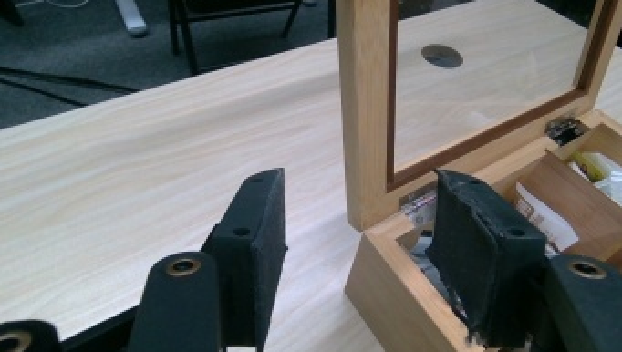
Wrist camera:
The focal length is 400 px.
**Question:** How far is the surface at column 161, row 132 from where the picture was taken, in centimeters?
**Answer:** 34.9

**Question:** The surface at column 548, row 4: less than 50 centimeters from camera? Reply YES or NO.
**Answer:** YES

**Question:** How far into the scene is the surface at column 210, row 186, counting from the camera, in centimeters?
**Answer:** 31.4

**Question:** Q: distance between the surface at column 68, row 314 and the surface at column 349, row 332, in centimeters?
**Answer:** 17.2

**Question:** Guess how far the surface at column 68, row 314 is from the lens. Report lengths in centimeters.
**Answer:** 24.3

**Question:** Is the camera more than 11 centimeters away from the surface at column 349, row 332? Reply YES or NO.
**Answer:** YES

